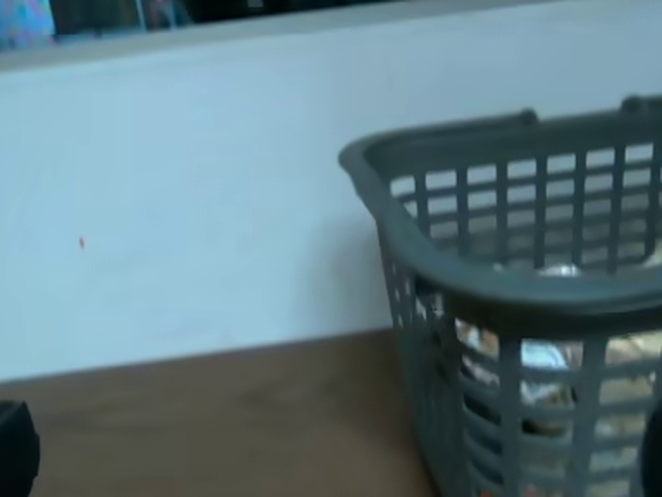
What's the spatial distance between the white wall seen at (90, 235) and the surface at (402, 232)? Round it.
I get 0.45 metres.
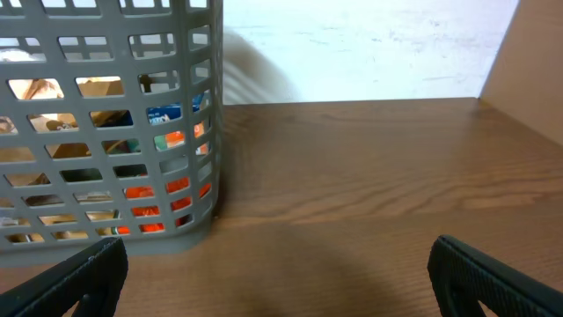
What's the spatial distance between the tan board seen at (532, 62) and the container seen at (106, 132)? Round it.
I get 0.72 metres.
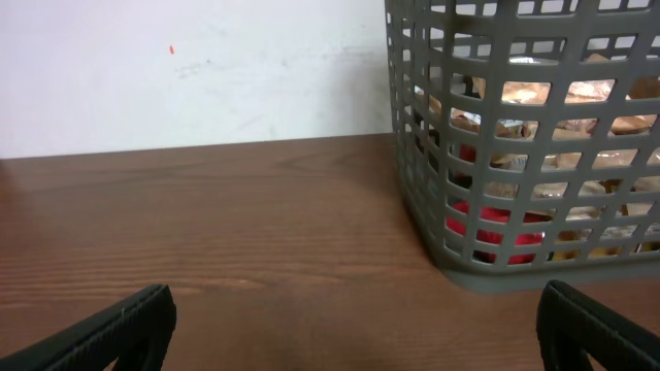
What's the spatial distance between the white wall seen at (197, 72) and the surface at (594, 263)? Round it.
I get 0.58 metres.
